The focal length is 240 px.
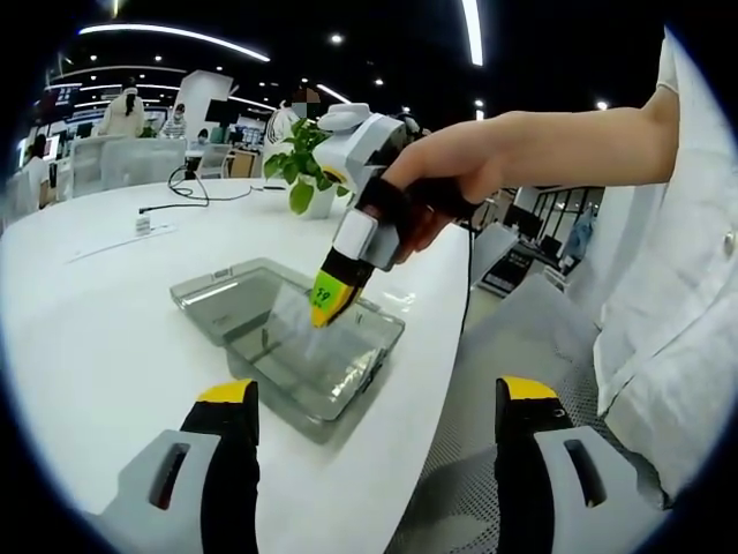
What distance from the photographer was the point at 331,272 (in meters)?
0.177

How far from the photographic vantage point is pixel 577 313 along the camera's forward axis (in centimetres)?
20.2

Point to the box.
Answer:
(347, 374)

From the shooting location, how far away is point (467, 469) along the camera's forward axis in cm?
15.0

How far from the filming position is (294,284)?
1.047 feet

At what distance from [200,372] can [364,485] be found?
17.6cm

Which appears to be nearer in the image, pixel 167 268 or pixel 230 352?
pixel 230 352

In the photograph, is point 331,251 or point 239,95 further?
point 239,95

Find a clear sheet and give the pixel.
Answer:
[290, 324]

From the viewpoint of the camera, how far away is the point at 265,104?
3.984 meters

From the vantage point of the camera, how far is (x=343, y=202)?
1123 millimetres

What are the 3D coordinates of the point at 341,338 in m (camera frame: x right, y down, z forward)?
(-0.040, 0.076, 0.290)

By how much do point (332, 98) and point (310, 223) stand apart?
502.2 cm

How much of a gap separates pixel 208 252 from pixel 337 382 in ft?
1.088

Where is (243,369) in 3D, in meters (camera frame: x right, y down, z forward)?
(-0.104, 0.074, 0.164)

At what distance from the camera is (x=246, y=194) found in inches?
31.72

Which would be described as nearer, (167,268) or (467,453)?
(467,453)

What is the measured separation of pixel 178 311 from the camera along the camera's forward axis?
223 mm
